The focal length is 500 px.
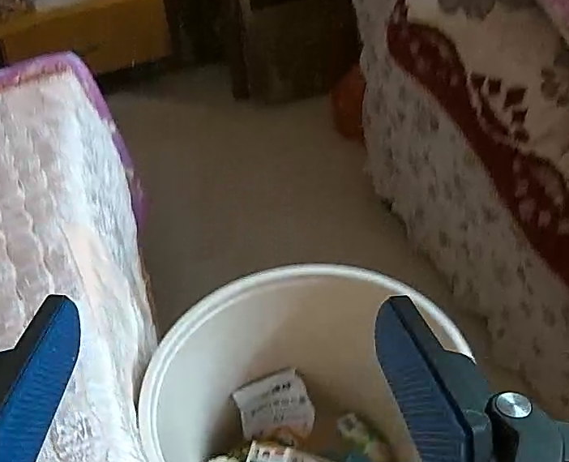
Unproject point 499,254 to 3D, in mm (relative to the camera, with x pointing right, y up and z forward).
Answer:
(301, -38, 654)

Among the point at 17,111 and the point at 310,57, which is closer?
the point at 17,111

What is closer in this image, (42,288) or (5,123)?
(42,288)

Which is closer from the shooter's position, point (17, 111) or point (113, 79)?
point (17, 111)

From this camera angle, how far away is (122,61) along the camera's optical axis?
1.460 meters

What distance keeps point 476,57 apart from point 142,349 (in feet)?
1.732

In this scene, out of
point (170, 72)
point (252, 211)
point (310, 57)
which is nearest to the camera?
point (252, 211)

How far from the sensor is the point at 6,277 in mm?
352

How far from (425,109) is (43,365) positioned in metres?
0.733

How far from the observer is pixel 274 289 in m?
0.454

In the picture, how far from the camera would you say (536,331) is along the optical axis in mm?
612

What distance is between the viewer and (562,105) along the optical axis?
520mm

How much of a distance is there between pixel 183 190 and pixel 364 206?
43.7cm

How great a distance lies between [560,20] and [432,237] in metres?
0.468

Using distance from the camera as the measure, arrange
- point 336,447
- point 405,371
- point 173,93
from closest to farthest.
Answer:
1. point 405,371
2. point 336,447
3. point 173,93

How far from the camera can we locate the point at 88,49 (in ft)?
4.542

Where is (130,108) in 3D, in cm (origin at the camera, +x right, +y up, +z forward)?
(-50.7, 40.5, 157.1)

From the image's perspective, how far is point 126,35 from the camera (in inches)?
55.54

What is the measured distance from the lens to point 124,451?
0.253 meters

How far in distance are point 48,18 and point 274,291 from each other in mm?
1270

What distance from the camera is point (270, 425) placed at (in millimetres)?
539

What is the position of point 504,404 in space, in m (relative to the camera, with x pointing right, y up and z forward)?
(0.039, -0.031, 0.079)

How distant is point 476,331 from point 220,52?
1.385 m
